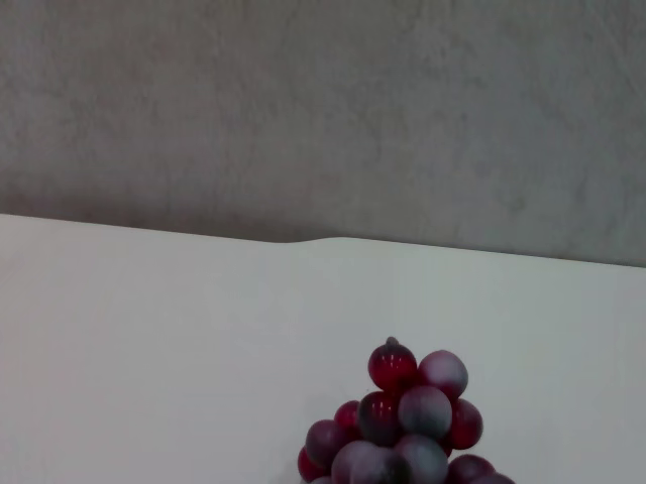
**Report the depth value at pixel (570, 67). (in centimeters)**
Measured from the camera, pixel (570, 67) is 40.8 cm away.

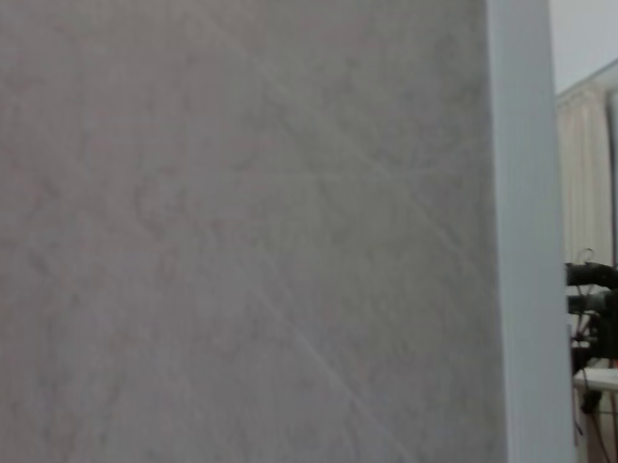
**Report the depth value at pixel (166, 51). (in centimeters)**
Measured from the camera, pixel (166, 51) is 51.1 cm away.

